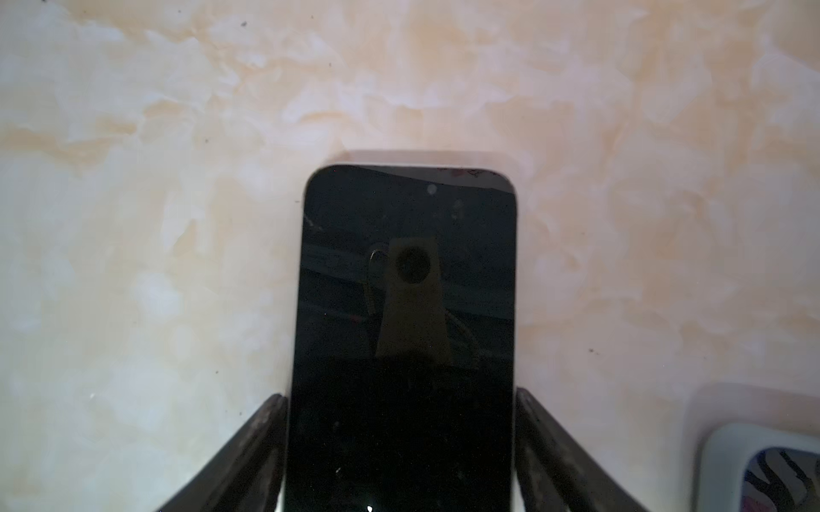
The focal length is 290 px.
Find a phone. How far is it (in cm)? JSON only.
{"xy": [399, 420], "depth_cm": 8.9}
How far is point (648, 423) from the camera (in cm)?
9.6
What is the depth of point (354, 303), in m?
0.091
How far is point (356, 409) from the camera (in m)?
0.090
